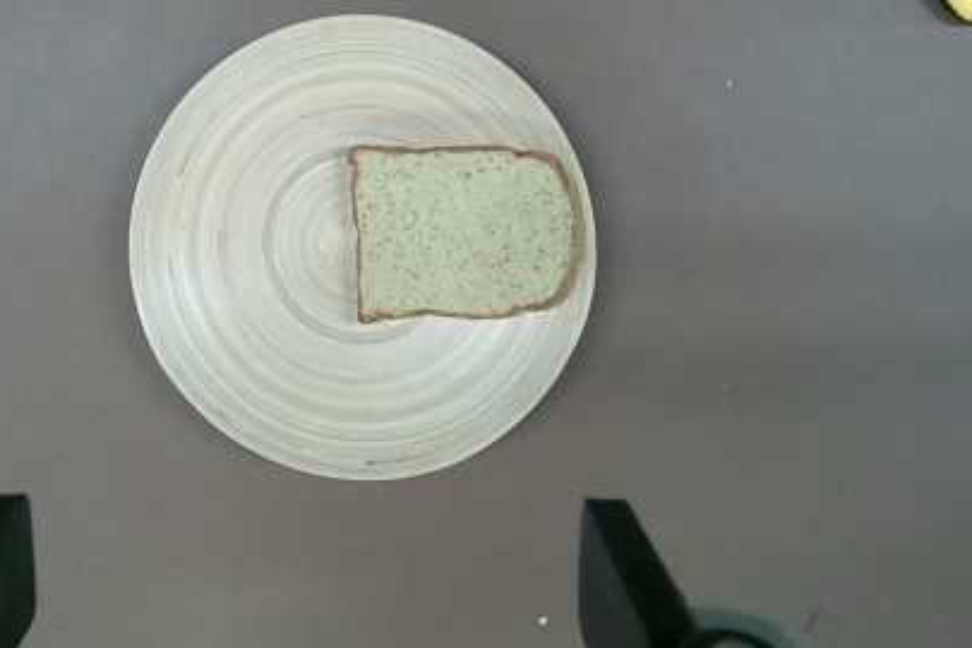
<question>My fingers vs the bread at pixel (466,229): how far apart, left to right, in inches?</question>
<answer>3 inches right</answer>
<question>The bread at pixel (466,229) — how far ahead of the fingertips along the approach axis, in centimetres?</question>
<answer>about 43 centimetres</answer>
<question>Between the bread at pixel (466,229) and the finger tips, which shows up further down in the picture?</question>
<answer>the finger tips</answer>
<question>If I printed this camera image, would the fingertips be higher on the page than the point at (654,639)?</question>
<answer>yes</answer>
